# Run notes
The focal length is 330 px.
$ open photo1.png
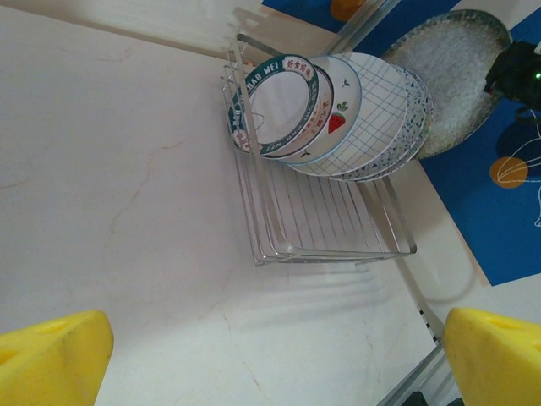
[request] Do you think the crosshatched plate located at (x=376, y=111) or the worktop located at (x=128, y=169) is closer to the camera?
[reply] The worktop.
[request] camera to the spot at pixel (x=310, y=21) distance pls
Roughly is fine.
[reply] 734 millimetres.
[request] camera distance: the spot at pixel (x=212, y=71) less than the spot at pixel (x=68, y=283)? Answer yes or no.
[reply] No.
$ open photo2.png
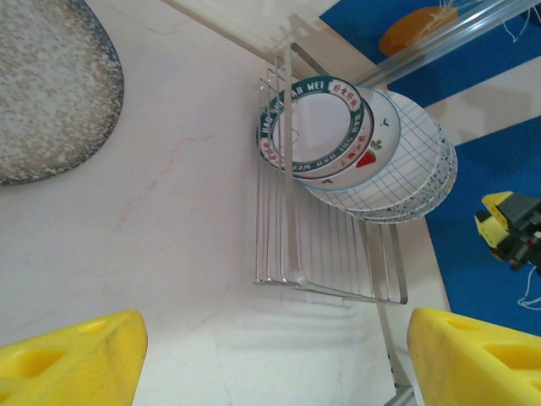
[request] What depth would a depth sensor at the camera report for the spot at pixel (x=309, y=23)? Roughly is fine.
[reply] 633 millimetres.
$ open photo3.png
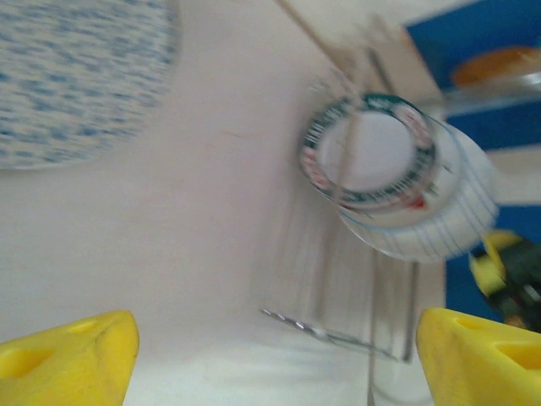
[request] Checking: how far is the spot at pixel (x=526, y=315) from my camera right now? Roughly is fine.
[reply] 408 millimetres.
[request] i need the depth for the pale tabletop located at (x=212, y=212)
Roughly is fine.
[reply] 373 millimetres.
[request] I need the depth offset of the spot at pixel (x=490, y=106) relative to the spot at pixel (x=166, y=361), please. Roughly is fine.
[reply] 376 millimetres.
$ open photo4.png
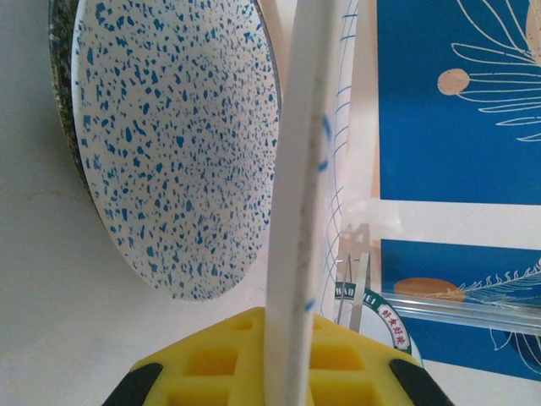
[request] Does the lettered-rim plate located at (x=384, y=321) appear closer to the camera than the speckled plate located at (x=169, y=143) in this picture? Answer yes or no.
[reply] No.
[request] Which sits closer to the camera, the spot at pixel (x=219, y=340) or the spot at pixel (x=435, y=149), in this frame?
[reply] The spot at pixel (x=219, y=340).
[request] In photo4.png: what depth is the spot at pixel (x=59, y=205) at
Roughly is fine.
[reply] 158 millimetres.
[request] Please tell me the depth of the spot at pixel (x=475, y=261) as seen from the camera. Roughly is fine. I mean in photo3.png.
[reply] 485 millimetres.
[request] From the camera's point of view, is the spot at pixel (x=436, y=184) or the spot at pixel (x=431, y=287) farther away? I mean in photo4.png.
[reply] The spot at pixel (x=431, y=287).
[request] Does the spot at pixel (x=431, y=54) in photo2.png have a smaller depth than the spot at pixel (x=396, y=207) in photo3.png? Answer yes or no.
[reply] No.
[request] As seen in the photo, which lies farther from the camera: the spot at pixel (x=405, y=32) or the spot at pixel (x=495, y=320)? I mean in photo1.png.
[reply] The spot at pixel (x=405, y=32).
